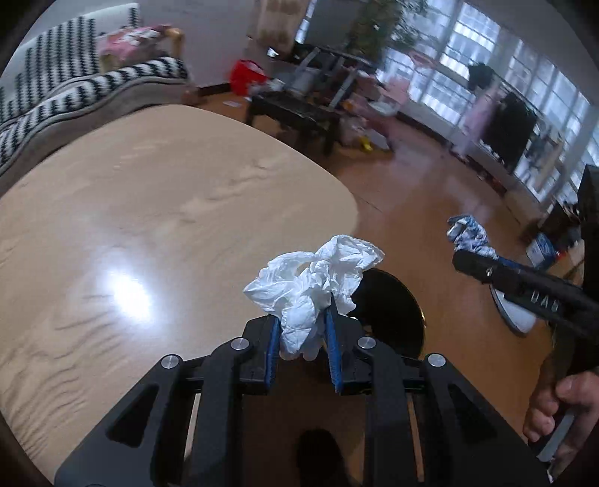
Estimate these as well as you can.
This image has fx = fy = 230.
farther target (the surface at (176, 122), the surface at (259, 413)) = the surface at (259, 413)
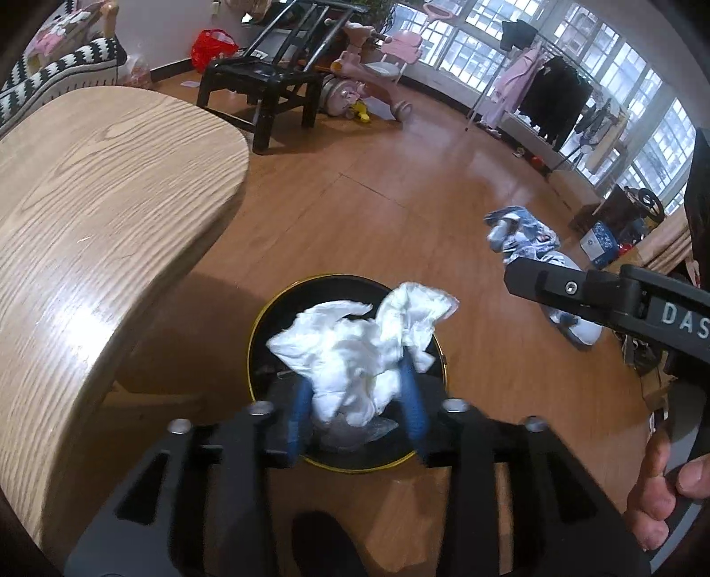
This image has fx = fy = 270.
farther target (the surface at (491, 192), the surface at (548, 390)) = the surface at (491, 192)
